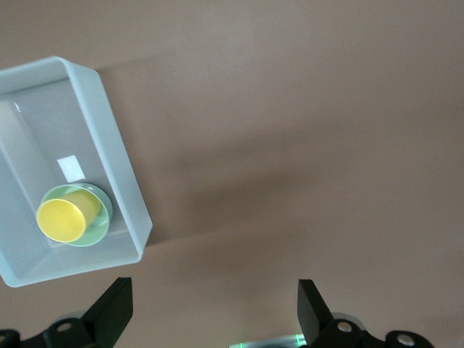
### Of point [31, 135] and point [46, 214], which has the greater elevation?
point [46, 214]

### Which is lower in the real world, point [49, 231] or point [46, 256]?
point [46, 256]

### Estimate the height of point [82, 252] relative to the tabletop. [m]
0.039

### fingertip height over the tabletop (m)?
0.355

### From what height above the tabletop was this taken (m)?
0.492

